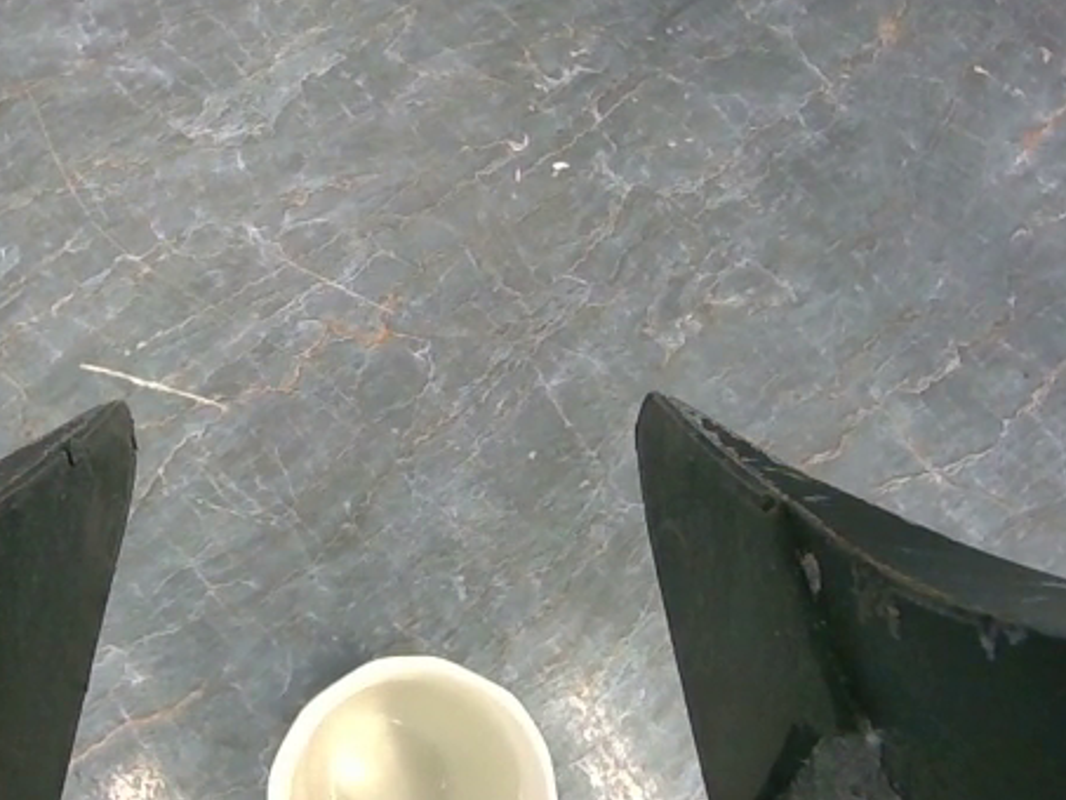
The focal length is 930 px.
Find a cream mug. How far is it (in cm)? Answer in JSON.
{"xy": [412, 765], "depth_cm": 34.9}
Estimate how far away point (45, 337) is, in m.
0.419
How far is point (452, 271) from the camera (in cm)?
44.9
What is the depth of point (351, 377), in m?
0.423
